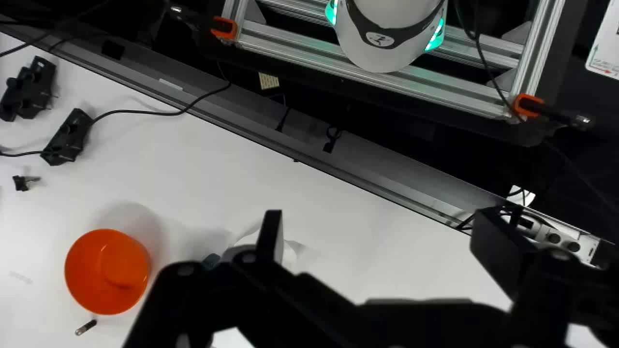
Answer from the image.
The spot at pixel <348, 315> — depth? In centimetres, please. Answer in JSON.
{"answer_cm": 8.3}
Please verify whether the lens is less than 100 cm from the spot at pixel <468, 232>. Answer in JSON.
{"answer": true}
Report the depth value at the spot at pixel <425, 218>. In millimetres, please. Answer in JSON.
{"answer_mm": 731}
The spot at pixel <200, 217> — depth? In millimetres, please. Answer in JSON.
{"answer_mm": 771}
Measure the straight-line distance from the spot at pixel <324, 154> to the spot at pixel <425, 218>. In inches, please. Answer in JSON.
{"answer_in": 9.9}
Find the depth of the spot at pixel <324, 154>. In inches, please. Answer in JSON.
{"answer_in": 30.9}
